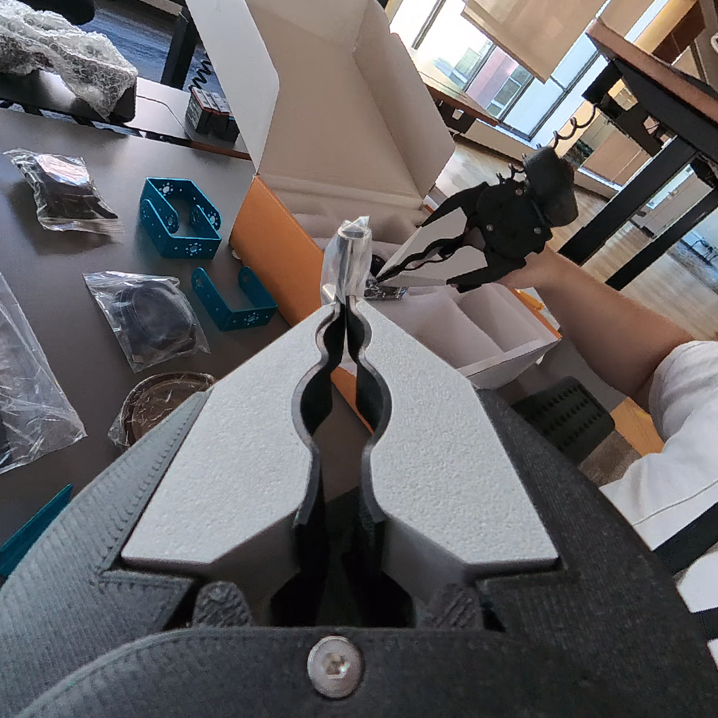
From the lens, the open orange box located at (276, 249) is about 17.8 in away.
The point at (275, 240) appears at a camera distance of 17.7 in.
The camera sees the point at (628, 503) at a depth of 14.1 in.
The point at (378, 43) appears at a camera distance of 27.6 in.
